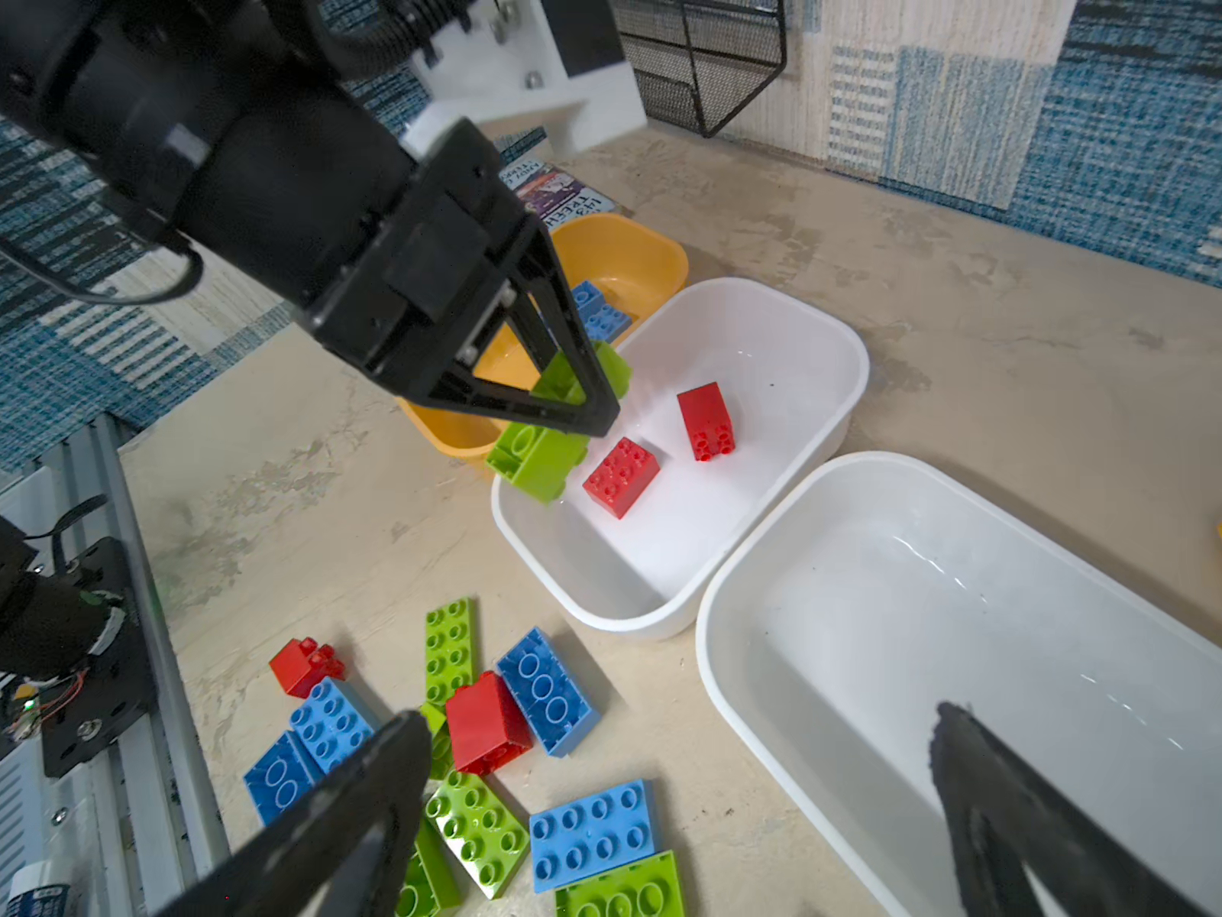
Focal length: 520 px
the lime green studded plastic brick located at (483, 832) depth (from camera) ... 283 mm
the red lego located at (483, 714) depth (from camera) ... 295 mm
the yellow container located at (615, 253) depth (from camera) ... 497 mm
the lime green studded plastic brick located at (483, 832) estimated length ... 63 mm
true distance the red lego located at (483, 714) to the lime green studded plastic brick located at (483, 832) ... 56 mm
